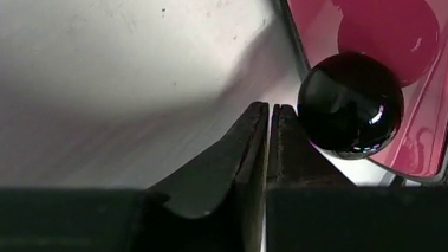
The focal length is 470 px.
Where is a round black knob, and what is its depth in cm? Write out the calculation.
Position in the image: (350, 104)
Edge pixels: (302, 81), (398, 129)
Apparent size = √((398 - 302)² + (129 - 81)²) = 107 px
True size ≈ 3.0 cm
Depth = focal length × true size / apparent size = 470 × 3.0 / 107 = 13.2 cm
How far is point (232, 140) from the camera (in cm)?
10.8
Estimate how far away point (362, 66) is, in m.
0.127
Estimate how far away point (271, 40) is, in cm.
15.0
